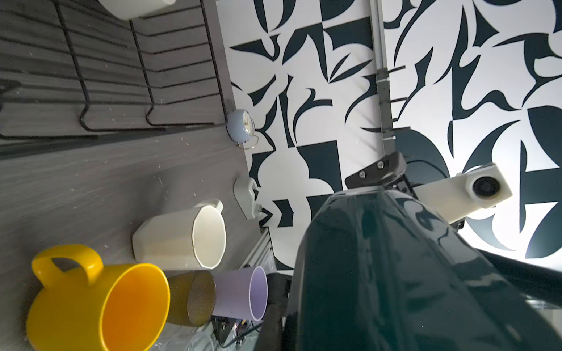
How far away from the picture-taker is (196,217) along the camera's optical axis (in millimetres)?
324

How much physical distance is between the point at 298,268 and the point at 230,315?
1.322 ft

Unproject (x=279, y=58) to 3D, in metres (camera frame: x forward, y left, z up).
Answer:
(0.772, 0.004, 0.343)

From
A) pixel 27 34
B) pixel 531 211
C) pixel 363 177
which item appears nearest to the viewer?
pixel 363 177

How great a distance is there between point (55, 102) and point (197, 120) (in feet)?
0.93

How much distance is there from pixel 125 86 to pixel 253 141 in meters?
0.39

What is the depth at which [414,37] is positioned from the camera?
2.212 feet

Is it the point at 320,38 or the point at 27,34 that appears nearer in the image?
the point at 27,34

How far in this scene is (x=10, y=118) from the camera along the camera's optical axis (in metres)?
0.25

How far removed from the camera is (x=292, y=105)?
0.79 m

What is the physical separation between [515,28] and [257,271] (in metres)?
0.86

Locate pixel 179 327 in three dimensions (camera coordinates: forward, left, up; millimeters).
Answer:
(360, 150, -211)

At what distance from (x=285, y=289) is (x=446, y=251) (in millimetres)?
509

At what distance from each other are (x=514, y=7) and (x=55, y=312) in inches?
40.65

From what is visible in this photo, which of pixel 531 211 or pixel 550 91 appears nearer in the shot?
pixel 550 91

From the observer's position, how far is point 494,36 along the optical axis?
628mm

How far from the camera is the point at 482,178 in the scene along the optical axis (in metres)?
0.23

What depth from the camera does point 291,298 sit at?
0.08 metres

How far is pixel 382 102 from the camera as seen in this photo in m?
0.70

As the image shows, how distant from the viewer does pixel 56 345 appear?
0.22 meters

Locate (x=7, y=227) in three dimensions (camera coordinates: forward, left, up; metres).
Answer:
(0.234, 0.253, -0.045)

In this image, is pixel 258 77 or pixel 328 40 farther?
pixel 258 77

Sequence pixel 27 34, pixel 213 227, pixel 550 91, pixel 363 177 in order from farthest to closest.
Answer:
pixel 550 91
pixel 213 227
pixel 27 34
pixel 363 177
